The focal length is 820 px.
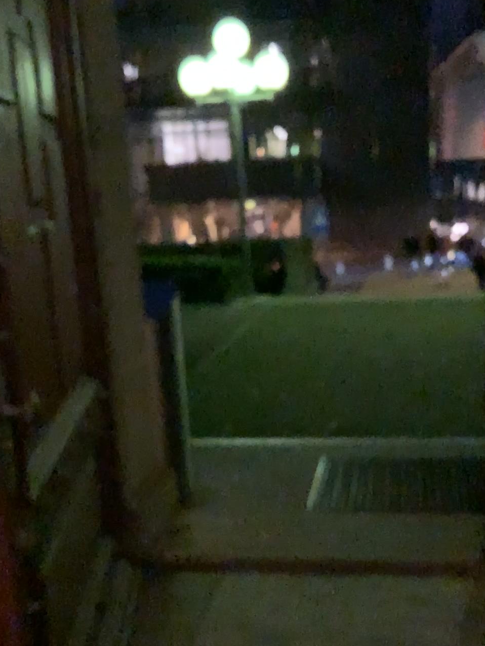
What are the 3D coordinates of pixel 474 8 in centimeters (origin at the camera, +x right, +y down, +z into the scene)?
(77, -105, 274)

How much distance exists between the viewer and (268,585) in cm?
303

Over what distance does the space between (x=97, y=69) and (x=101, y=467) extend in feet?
4.99

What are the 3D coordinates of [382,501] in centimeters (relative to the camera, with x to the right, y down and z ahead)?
(64, 81, 369)

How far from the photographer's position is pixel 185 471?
4.34 m

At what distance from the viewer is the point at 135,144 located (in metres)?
3.58

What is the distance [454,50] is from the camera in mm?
2810

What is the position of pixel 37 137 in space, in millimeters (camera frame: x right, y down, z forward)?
(-509, -461, 2100)

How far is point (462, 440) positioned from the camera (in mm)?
4417

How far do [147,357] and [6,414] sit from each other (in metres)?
1.91

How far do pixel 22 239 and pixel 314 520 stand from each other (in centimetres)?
207

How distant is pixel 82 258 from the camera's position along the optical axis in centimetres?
286

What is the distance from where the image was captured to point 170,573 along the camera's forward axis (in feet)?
10.3

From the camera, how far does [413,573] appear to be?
3017mm

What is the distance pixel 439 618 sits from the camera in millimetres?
2695
